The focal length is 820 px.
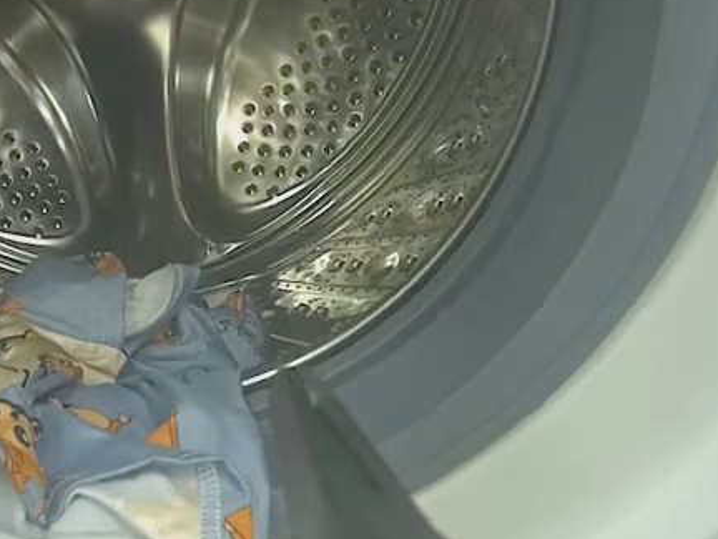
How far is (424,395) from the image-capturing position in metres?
0.296

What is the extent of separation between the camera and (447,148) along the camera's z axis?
23.51 inches

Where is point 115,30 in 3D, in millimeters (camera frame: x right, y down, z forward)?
(-160, -162, 534)

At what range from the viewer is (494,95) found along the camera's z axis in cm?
57.5

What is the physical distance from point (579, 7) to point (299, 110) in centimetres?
37.1

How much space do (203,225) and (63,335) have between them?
0.864 feet

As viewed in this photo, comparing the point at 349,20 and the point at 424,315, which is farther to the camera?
the point at 349,20

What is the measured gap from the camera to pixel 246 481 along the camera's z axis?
0.278 meters

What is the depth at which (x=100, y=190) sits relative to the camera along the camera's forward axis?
59.1 centimetres

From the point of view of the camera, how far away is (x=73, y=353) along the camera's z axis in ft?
1.138

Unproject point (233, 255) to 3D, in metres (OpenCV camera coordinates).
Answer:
(-0.097, -0.011, 0.648)

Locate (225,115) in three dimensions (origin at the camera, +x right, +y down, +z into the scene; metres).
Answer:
(-0.096, -0.113, 0.601)

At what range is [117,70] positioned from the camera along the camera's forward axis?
21.57 inches

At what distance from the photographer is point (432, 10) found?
619 mm

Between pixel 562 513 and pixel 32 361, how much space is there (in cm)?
21.7

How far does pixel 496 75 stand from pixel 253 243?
0.686ft

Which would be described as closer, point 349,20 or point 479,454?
point 479,454

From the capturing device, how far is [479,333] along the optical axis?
295mm

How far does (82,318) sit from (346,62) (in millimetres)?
317

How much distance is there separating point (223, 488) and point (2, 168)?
15.54 inches
